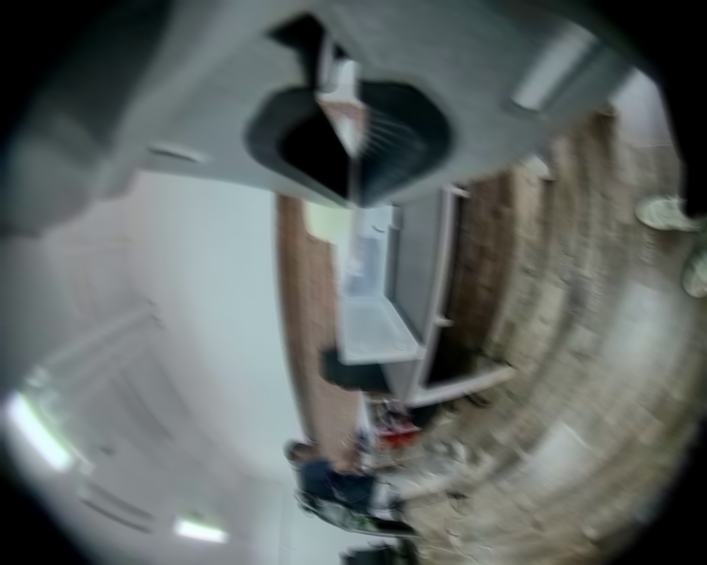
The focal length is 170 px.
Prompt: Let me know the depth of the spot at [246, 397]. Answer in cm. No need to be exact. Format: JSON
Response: {"value_cm": 135}

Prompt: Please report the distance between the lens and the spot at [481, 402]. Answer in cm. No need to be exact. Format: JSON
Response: {"value_cm": 88}

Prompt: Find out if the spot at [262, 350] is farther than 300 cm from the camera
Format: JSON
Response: {"value": false}

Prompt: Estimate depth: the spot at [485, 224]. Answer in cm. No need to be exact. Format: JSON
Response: {"value_cm": 98}

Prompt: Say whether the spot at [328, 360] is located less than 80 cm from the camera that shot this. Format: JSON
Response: {"value": false}

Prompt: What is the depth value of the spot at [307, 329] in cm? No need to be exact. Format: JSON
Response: {"value_cm": 135}

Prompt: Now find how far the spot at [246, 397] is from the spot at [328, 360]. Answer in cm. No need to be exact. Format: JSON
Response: {"value_cm": 103}

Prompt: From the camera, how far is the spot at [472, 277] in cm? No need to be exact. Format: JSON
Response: {"value_cm": 114}

